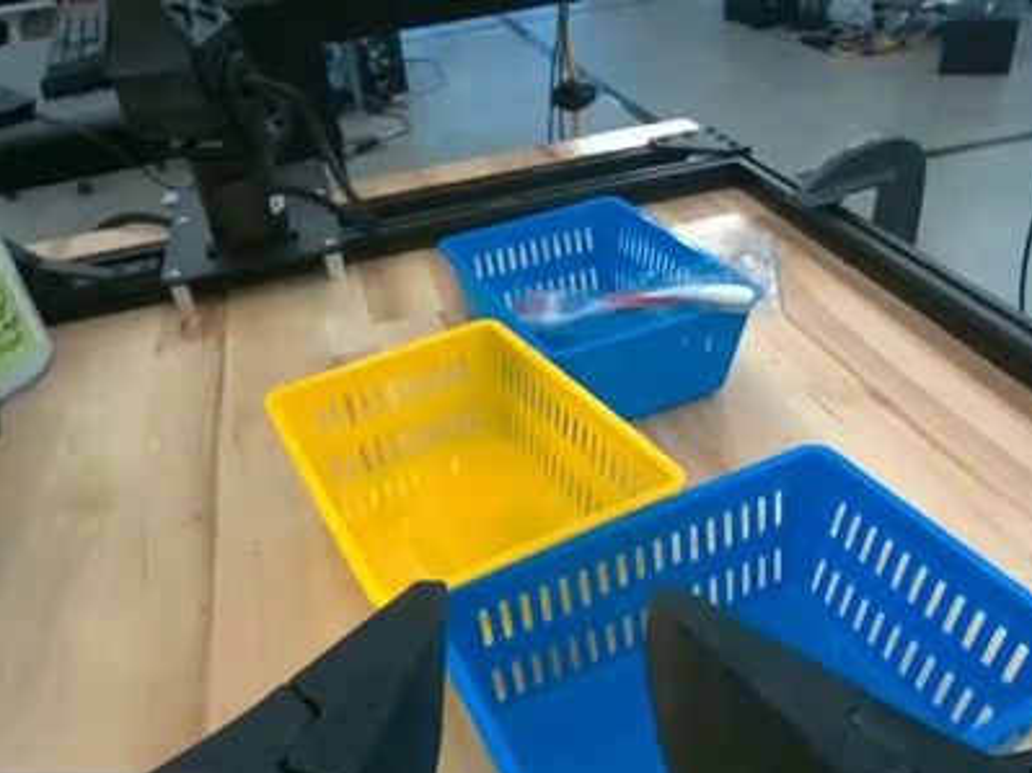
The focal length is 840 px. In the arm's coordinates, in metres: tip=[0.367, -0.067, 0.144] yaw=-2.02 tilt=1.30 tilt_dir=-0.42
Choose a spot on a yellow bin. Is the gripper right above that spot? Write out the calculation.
Yellow bin: pixel (466, 461)
Spot straight below the gripper: below the picture
Error right in the picture ~ -0.036 m
Error up in the picture ~ 0.242 m
Picture right, in the arm's axes = (cos(yaw), sin(yaw)) = (cos(-2.02), sin(-2.02)) = (-0.434, -0.901)
Picture up, in the arm's axes = (-sin(yaw), cos(yaw)) = (0.901, -0.434)
Move = error right * picture right + error up * picture up = -0.036 * (-0.434, -0.901) + 0.242 * (0.901, -0.434) = (0.234, -0.073) m
Target = tip + move = (0.367, -0.067) + (0.234, -0.073) = (0.601, -0.140) m
Length of the move = sqrt(0.234**2 + (-0.073)**2) = 0.245 m
Lined up (within 0.02 m)? 0.245 >= 0.02, so no
